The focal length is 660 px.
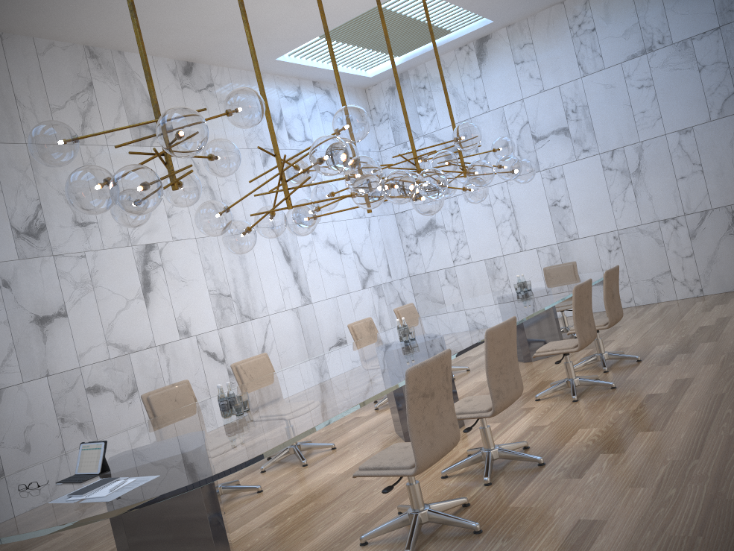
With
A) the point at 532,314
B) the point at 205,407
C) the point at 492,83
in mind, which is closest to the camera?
the point at 205,407

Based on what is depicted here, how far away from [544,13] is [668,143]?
2.91 meters

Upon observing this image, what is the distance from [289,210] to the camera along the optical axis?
18.9ft

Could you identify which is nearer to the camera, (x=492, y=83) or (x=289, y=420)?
(x=289, y=420)

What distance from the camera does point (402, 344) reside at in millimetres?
5858

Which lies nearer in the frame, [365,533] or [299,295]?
[365,533]

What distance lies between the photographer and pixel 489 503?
401 centimetres

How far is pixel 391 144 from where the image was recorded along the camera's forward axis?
1270 cm

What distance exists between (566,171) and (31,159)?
7872mm

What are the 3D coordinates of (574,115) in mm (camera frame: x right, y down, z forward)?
(3358, -2587, 10673)

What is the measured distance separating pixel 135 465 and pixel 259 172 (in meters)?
7.08

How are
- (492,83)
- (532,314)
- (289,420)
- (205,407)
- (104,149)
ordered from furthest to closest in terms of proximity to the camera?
(492,83) → (104,149) → (532,314) → (205,407) → (289,420)

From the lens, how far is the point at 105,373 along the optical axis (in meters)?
7.41

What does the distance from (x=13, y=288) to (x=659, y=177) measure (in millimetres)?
8901

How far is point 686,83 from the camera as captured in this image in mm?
9711

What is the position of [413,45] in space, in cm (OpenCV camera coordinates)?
(80, -393, 1131)

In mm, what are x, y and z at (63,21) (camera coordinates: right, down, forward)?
(-3351, -2800, 7292)

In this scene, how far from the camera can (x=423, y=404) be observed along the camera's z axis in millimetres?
3578

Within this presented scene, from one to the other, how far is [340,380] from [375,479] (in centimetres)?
90

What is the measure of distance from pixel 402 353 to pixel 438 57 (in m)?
3.97

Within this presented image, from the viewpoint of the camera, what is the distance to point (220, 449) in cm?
334

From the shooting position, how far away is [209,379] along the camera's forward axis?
28.0 feet

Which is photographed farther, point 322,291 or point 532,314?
point 322,291
